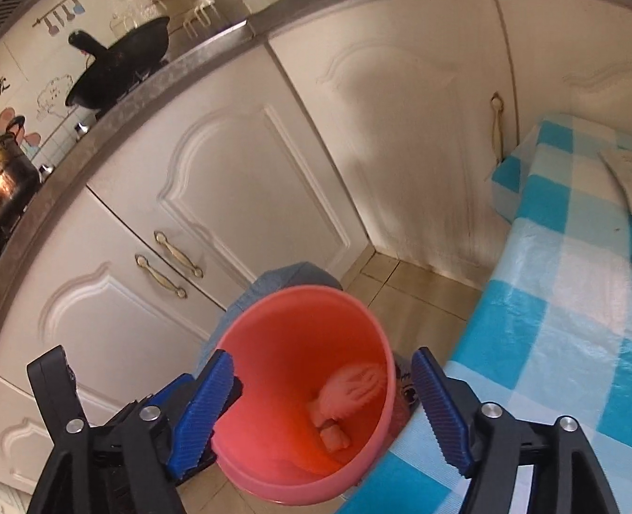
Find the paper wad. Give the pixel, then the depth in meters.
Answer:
[334,437], 0.371 meters

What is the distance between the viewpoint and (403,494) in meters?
0.098

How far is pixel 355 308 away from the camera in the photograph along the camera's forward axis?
27.5 cm

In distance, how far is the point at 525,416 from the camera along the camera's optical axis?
9.6cm

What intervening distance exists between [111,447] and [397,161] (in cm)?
56.5

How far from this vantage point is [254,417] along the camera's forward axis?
1.076ft

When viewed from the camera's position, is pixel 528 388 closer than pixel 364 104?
Yes

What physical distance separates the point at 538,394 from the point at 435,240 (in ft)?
1.878

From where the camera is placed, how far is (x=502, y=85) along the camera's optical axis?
25.9 cm

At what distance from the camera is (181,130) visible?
41.9 centimetres

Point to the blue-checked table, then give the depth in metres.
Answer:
(558, 320), 0.115 metres

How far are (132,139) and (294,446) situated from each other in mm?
527

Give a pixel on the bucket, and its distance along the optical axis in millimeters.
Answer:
(276, 334), 356 millimeters

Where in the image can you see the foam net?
[356,385]

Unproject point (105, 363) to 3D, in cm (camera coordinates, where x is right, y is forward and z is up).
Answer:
(-41.3, 42.5, -19.5)

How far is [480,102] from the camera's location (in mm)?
305

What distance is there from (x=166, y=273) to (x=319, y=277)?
28.3cm

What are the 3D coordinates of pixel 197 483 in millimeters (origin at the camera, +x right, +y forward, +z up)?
(-422, 709, -767)

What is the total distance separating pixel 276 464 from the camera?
27.5 centimetres

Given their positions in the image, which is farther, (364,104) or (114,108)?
(364,104)

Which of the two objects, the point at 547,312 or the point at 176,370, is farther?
the point at 176,370
